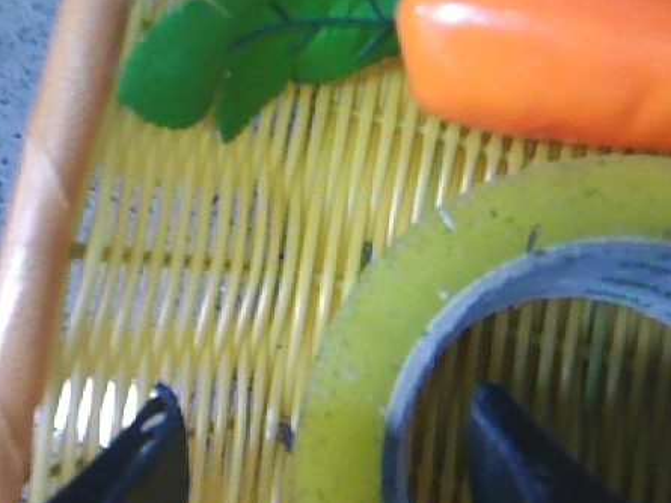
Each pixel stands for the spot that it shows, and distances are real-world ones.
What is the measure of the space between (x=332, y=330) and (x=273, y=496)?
6.3 cm

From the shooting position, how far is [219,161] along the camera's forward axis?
6.62 inches

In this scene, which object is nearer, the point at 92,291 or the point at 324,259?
the point at 92,291

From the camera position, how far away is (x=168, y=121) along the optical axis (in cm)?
15.4

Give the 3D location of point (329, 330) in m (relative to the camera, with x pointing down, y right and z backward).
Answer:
(0.015, -0.001, -0.137)

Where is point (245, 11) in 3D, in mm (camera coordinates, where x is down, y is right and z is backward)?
(-50, -19, -154)

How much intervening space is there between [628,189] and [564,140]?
42mm

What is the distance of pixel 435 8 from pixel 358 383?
0.081m

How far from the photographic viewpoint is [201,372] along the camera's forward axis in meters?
0.168

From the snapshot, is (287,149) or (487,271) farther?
(287,149)

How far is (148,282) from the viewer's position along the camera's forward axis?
6.13 inches

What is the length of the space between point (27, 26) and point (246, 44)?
0.306ft

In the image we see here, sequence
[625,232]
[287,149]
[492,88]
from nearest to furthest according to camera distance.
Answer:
[625,232] < [492,88] < [287,149]

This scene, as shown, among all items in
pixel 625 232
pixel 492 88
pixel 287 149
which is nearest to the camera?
pixel 625 232

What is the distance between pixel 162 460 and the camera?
0.097m

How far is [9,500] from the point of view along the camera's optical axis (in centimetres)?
13.6

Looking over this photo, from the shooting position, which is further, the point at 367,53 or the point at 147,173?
the point at 367,53

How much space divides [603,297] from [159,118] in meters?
0.104

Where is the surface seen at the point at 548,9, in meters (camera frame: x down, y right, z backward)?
(-0.050, 0.044, -0.154)

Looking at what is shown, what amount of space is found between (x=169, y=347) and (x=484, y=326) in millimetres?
76

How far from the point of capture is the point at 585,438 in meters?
0.178

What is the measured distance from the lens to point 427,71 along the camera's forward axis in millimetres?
164

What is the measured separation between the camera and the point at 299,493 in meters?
0.131
